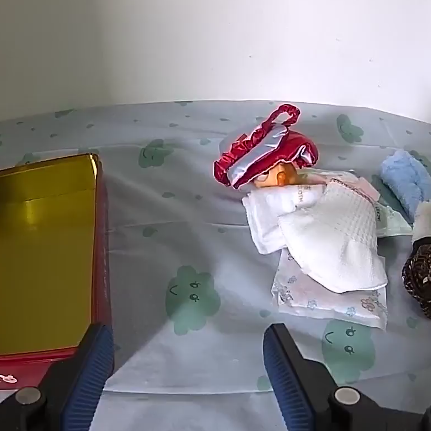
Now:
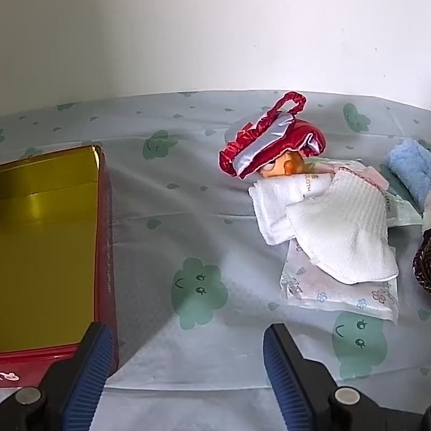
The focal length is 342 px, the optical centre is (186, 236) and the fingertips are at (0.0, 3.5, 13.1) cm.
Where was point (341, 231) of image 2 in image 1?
[332, 241]
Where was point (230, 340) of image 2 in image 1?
[223, 346]
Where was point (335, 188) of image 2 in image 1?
[326, 199]
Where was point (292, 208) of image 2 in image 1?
[284, 218]
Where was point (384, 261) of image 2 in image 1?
[373, 270]
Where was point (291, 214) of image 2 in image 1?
[283, 224]
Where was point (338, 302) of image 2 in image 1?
[327, 310]
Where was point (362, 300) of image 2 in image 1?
[352, 308]
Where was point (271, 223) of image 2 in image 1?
[263, 233]
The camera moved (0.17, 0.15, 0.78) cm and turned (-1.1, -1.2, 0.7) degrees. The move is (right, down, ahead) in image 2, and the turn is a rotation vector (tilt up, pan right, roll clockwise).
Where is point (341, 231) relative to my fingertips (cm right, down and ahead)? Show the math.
In image 1: (332, 241)
Lens distortion: too large to triangulate
Depth: about 23.8 cm
Right of the camera: about 11.7 cm
Down from the camera: about -0.4 cm
From the fingertips = (right, down, depth) - fingertips = (11.7, -0.4, 23.8) - (0.0, 3.5, 13.1) = (11.7, -3.9, 10.7) cm
Is that point where the fingertips would close? no
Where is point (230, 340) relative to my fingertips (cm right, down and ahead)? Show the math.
In image 1: (223, 346)
Lens distortion: small
Corrected for the turn = (223, 346) rotated by (1.1, 1.2, -0.7) degrees = (231, 339)
Disparity in x = 231 - 230 = 1 px, too small to triangulate
Depth: about 23.4 cm
Right of the camera: about 3.2 cm
Down from the camera: about 7.4 cm
From the fingertips = (right, down, depth) - fingertips = (3.2, 7.4, 23.4) - (0.0, 3.5, 13.1) = (3.2, 3.9, 10.3) cm
Is that point where the fingertips would close? no
